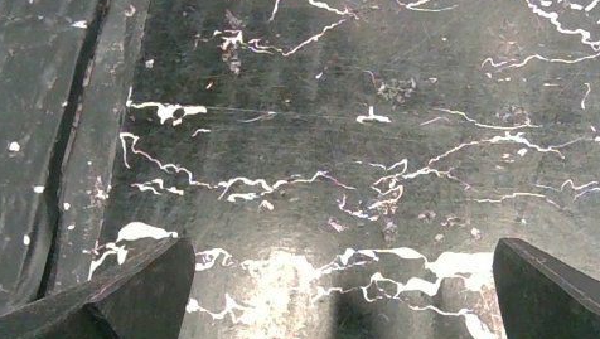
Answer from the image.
depth check: the surface at (x=93, y=137) vs the surface at (x=247, y=287), which is farther
Answer:
The surface at (x=93, y=137).
depth check: the surface at (x=414, y=88) vs the surface at (x=595, y=309), which is farther
Answer:
The surface at (x=414, y=88).
depth check: the surface at (x=62, y=281) vs the surface at (x=33, y=309), which is farther
Answer:
The surface at (x=62, y=281).
What is the Euclidean distance between the surface at (x=33, y=309) and the surface at (x=62, y=281)? No need to be exact. Write numbers in words.
Answer:
Two hundred ten millimetres.
what depth is the surface at (x=228, y=298) at
No need to be exact. Write numbers in words.
Answer:
Two hundred sixty-two millimetres.
How far do you reckon the surface at (x=228, y=298) is from the surface at (x=247, y=287)? No need to be exact. Write numbers in words.
Answer:
Ten millimetres.
Measure the straight-line distance from the surface at (x=414, y=88) to the surface at (x=595, y=309). No need to be exact. Write numbers in words.
Answer:
One hundred ninety-five millimetres.
